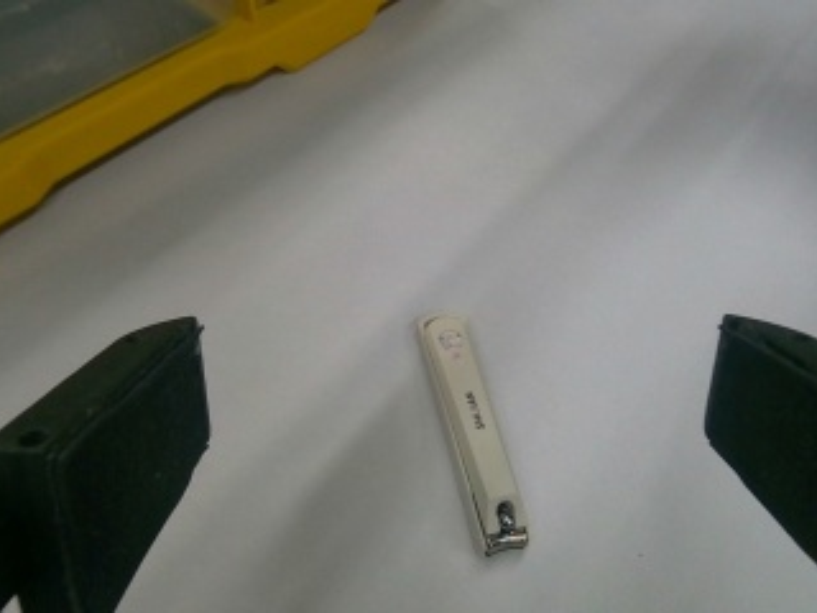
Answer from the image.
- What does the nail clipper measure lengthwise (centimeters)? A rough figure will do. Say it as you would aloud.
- seven centimetres
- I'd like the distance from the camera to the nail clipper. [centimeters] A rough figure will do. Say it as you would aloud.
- fifteen centimetres
